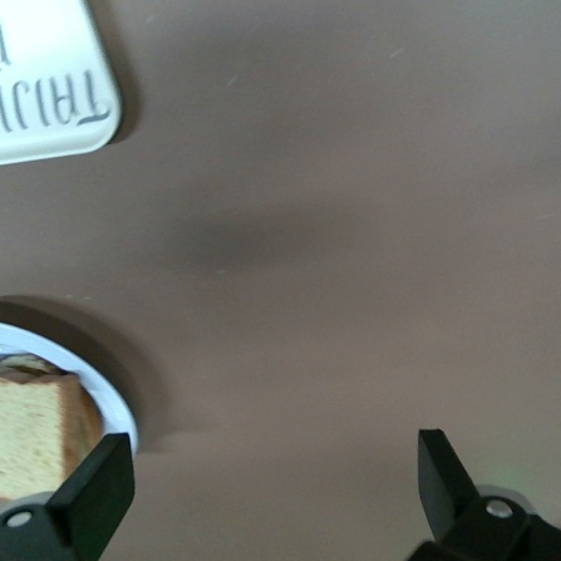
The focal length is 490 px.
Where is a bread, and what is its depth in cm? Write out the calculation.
Pixel: (18, 422)
Edge pixels: (1, 361), (32, 493)
Apparent span = √((32 - 1)² + (493 - 361)²) = 136 px
Real span ≈ 11.6 cm
Depth = focal length · real span / apparent span = 490 · 11.6 / 136 = 41.8 cm
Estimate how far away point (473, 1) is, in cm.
25.7
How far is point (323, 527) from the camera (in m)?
0.547
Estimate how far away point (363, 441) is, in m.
0.458
